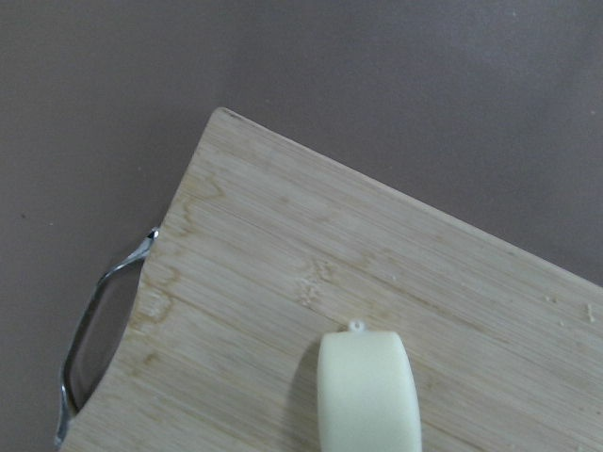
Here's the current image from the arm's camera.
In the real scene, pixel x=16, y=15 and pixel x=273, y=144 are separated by 5.7in, point to point.
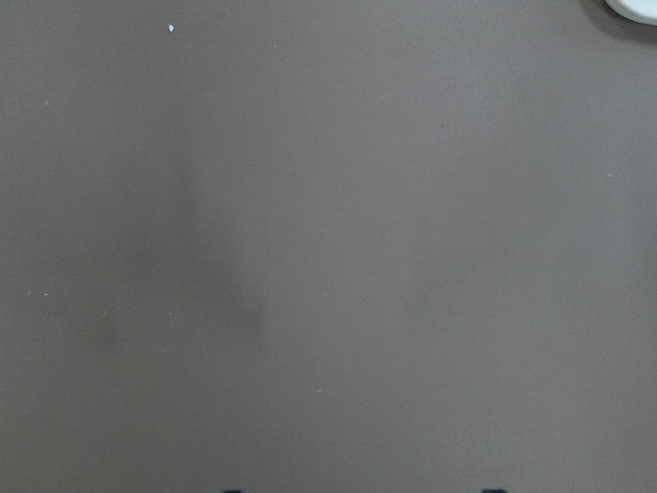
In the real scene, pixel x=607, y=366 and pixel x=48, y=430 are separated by 11.8in, point to point.
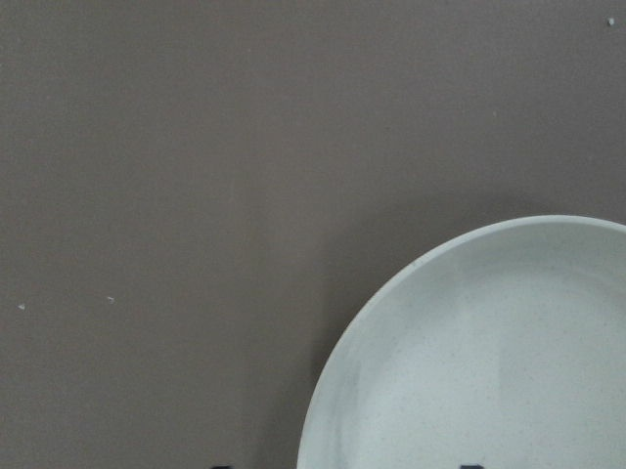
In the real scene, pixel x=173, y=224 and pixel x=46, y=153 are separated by 2.3in, point to point.
